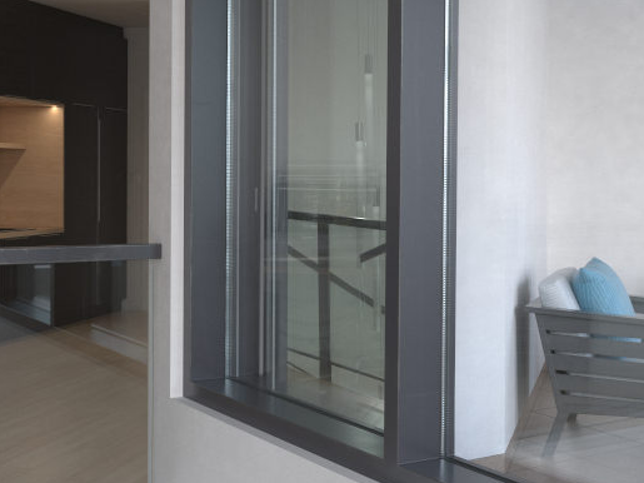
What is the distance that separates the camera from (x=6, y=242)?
887cm

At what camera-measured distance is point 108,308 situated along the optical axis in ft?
12.2

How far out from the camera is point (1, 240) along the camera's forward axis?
8.80 metres

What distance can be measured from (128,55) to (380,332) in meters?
8.37

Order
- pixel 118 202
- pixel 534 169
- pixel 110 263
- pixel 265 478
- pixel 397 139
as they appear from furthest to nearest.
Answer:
pixel 118 202
pixel 110 263
pixel 265 478
pixel 397 139
pixel 534 169

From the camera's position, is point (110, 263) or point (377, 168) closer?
point (377, 168)

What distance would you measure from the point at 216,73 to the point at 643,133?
1.90 meters

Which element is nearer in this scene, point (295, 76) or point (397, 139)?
point (397, 139)

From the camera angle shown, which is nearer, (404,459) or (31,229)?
(404,459)

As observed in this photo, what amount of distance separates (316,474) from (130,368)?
1096 millimetres

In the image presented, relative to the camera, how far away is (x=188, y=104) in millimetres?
3655

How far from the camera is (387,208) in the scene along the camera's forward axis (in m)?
2.63

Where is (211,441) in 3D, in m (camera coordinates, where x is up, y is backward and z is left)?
(-0.60, -3.43, 0.33)

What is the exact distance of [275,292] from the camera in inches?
135

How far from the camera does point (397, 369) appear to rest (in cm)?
261

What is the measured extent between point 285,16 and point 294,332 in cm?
94

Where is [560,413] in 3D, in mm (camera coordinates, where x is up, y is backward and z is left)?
(-359, -2292, -498)

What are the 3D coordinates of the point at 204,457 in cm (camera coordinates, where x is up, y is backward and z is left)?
(-66, -349, 36)

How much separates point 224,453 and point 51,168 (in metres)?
6.76

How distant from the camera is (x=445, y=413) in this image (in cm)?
265

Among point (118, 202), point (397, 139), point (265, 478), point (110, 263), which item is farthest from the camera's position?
point (118, 202)

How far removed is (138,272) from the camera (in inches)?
148

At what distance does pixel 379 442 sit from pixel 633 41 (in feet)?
4.12
